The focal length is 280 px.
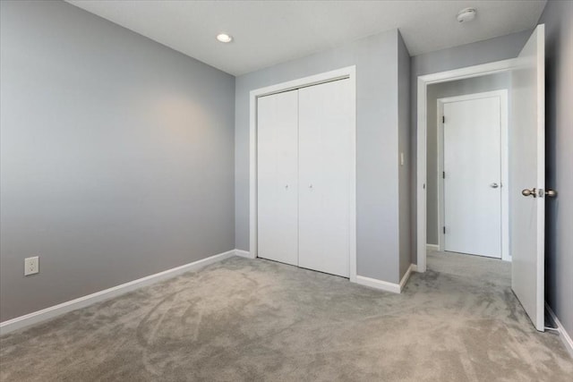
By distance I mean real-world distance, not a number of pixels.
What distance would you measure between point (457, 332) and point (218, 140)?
2.85 m

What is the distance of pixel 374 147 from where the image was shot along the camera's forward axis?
97.8 inches

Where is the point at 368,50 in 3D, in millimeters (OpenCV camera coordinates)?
(745, -1278, 2506)

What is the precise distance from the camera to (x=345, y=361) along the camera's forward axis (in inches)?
58.0

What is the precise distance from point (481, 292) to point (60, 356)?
3.02 m

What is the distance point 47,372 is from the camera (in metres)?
1.39

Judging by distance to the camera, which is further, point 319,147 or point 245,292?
point 319,147

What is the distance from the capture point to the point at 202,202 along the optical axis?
3088mm

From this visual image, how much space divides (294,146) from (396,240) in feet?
4.73

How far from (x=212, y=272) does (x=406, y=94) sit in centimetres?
265

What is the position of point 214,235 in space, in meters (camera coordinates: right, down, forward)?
(-0.85, 0.53, 3.24)

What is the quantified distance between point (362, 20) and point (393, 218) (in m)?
1.67

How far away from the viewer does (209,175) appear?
3.15 meters

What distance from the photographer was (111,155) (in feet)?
7.45

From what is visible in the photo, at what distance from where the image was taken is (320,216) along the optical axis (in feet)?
9.57

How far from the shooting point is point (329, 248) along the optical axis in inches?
112

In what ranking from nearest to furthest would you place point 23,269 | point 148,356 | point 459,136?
point 148,356
point 23,269
point 459,136

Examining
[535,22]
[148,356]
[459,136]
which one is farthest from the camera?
[459,136]

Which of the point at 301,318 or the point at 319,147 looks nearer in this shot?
the point at 301,318

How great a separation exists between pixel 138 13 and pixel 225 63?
105 centimetres

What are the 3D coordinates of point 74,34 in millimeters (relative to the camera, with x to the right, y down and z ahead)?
(-1577, -1167, 2053)

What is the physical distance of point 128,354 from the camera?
1.54 m
